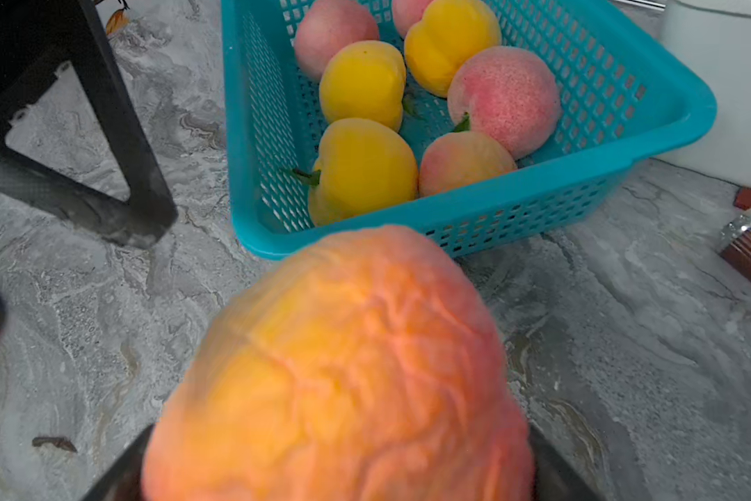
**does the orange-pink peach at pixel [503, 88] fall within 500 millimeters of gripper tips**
yep

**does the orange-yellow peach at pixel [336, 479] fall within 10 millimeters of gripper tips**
nope

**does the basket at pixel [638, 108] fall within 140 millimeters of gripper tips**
nope

